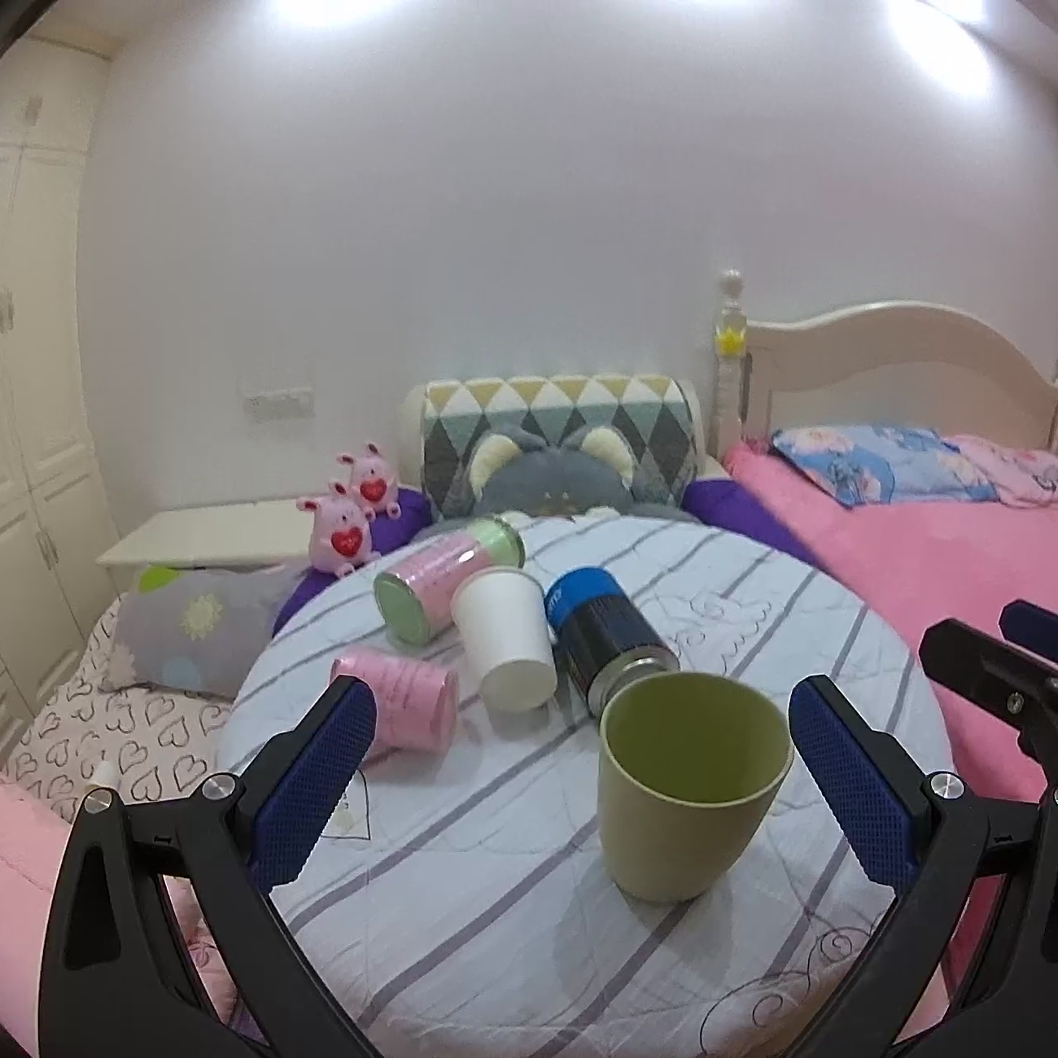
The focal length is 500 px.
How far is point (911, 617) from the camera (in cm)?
64.8
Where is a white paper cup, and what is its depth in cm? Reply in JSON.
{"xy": [497, 608], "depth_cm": 33.4}
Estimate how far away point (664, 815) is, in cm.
15.3
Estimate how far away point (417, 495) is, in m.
1.106
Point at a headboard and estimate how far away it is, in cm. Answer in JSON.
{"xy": [885, 361], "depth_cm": 127.6}
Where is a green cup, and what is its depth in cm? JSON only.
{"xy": [696, 751], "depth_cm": 21.6}
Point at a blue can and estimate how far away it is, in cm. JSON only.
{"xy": [605, 644], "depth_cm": 30.7}
